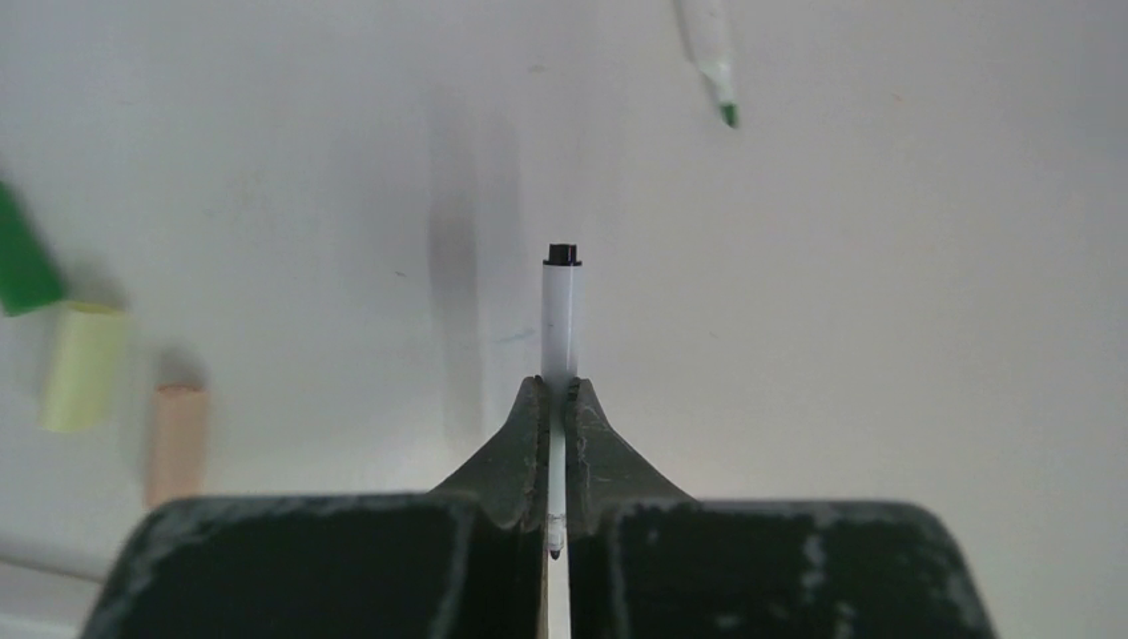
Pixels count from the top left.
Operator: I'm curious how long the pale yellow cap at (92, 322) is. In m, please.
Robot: I'd put the pale yellow cap at (92, 322) at 0.033 meters.
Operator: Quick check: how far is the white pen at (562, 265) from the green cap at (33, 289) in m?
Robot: Looks like 0.124 meters.
